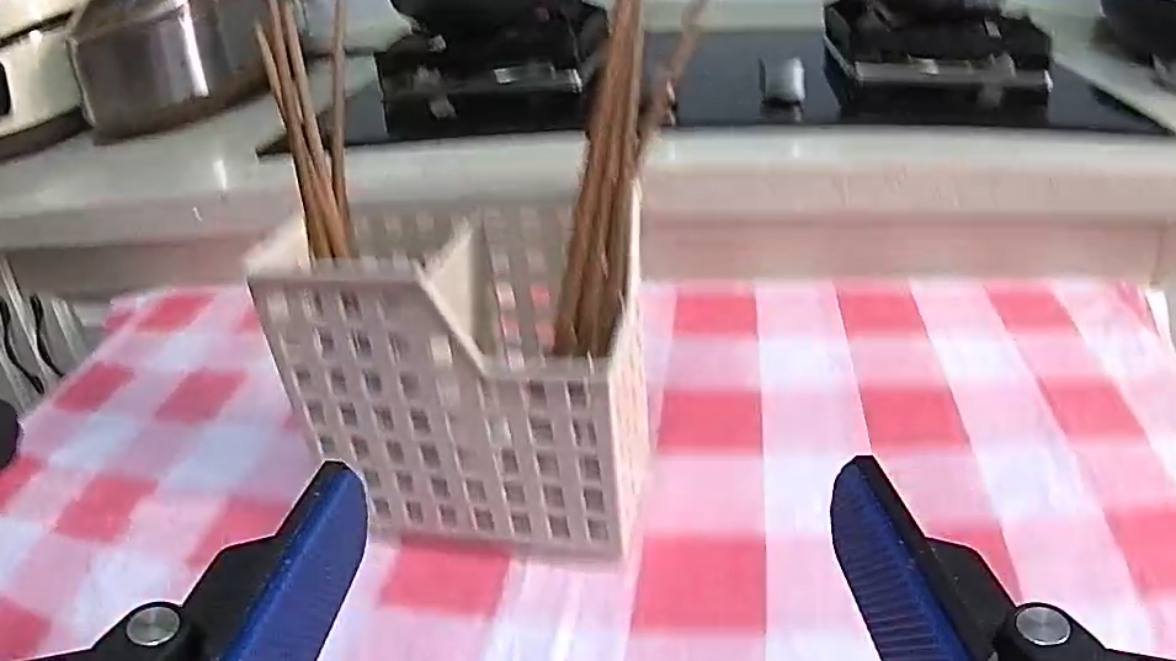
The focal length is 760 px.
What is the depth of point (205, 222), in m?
0.569
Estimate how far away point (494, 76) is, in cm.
72.2
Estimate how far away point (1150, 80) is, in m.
0.689
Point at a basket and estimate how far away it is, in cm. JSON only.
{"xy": [421, 377], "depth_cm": 28.5}
